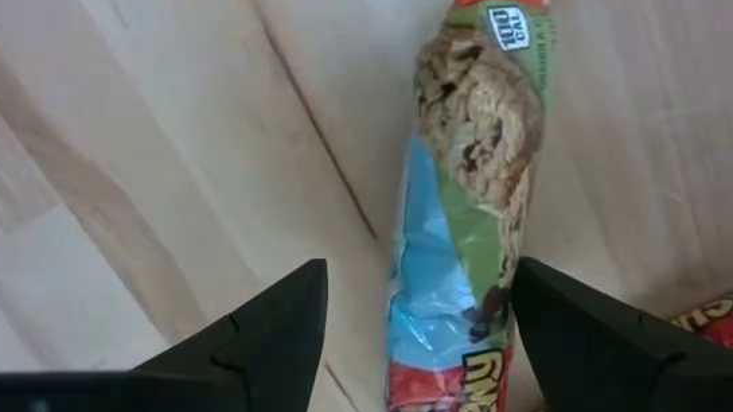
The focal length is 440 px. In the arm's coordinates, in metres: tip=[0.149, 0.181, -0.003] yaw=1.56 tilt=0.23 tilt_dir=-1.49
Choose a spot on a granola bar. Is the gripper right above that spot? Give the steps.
Granola bar: pixel (460, 222)
Spot straight below the gripper: (428, 278)
Error right in the picture ≈ 0.007 m
Error up in the picture ≈ 0.025 m
Picture right, in the arm's axes = (cos(yaw), sin(yaw)) = (cos(1.56), sin(1.56)) = (0.011, 1.000)
Picture up, in the arm's axes = (-sin(yaw), cos(yaw)) = (-1.000, 0.011)
Move = error right × picture right + error up × picture up = 0.007 × (0.011, 1.000) + 0.025 × (-1.000, 0.011) = (-0.025, 0.007) m
Goal = tip + move = (0.149, 0.181) + (-0.025, 0.007) = (0.124, 0.188) m
Length of the move = √((-0.025)² + 0.007²) = 0.026 m
Lined up (within 0.02 m)? 0.026 ≥ 0.02, so no
